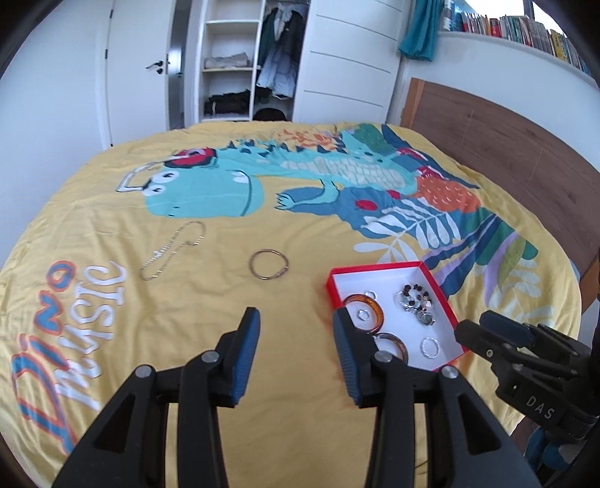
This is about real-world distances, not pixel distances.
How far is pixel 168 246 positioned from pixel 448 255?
2.049ft

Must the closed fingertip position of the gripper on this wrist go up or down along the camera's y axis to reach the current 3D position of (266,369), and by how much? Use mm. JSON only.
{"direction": "down", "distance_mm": 118}

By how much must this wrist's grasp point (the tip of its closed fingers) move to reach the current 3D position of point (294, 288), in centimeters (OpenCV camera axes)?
(-0.4, 2.3, 25.0)

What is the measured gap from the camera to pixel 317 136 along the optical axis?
100.1 centimetres

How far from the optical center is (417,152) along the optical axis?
0.85 metres

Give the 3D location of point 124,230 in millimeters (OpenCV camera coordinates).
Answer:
(-387, -50, 409)

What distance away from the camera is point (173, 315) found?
30.9 centimetres

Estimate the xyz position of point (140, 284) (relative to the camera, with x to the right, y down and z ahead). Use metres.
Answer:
(-0.274, 0.055, 0.334)

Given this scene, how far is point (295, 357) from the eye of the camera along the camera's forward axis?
0.957ft

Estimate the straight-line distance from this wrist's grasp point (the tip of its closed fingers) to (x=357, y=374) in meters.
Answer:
0.06

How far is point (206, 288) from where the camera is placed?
355 mm

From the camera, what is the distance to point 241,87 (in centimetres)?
142.5

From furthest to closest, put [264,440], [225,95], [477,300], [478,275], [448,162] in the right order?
[225,95] > [448,162] > [478,275] > [477,300] > [264,440]

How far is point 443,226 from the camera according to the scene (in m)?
0.56

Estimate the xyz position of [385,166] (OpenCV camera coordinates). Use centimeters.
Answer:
(35.4, -34.5, 83.1)

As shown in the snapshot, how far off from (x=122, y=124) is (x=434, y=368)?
2500 millimetres

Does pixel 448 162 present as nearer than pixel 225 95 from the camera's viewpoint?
Yes

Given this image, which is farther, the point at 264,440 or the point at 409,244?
the point at 409,244

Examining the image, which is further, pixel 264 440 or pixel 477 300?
pixel 477 300

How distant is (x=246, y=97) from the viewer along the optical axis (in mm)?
1325

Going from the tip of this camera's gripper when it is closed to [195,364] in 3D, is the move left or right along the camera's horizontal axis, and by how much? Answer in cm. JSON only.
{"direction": "left", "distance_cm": 3.6}

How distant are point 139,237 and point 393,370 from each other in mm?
506

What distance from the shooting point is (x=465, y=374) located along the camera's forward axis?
269 millimetres

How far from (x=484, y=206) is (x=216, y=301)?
790 mm

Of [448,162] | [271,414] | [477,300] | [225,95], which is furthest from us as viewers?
[225,95]

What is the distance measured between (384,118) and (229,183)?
152.7 centimetres

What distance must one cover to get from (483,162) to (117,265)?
140.1cm
